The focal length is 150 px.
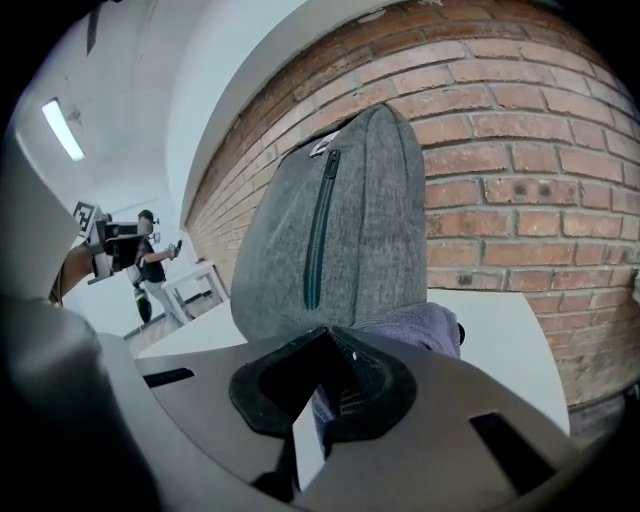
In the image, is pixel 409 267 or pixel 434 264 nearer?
pixel 409 267

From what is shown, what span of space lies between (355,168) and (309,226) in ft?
0.23

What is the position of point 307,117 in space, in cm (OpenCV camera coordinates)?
(-5.1, -35.5, 31.3)

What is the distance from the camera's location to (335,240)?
0.12 meters

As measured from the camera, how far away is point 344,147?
5.90 inches

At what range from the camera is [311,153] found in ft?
0.73

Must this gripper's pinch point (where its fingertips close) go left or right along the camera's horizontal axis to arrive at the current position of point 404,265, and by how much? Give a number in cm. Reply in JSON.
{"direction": "right", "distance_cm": 6.8}

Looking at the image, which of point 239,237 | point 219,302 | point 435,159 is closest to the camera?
point 435,159

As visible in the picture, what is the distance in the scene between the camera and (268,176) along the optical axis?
47.0 cm

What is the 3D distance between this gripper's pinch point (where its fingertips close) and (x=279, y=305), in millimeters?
45

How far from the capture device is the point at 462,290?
0.850 feet

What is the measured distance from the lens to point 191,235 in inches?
80.39

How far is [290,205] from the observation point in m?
0.15

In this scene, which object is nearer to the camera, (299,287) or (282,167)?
(299,287)

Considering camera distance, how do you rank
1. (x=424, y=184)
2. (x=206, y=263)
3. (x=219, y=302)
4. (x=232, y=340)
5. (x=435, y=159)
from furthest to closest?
1. (x=219, y=302)
2. (x=206, y=263)
3. (x=232, y=340)
4. (x=435, y=159)
5. (x=424, y=184)

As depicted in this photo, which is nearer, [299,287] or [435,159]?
[299,287]

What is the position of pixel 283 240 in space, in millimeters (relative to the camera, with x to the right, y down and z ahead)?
(-40, -13, 135)

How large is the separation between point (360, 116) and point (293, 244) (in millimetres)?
199

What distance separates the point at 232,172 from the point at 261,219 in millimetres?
641

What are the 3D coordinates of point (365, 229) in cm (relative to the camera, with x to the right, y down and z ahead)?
(3.0, -1.9, 11.5)

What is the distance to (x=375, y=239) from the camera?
0.372ft

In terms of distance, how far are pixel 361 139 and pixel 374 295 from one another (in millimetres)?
164

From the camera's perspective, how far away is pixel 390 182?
0.12 meters

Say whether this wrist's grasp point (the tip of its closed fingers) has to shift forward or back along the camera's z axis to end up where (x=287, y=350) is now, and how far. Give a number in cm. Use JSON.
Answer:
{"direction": "back", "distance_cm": 3.5}

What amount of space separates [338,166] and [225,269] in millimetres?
1414

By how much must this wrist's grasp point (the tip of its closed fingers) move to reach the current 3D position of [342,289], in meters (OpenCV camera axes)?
(0.018, -0.027, 0.003)

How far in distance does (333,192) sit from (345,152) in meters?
0.06
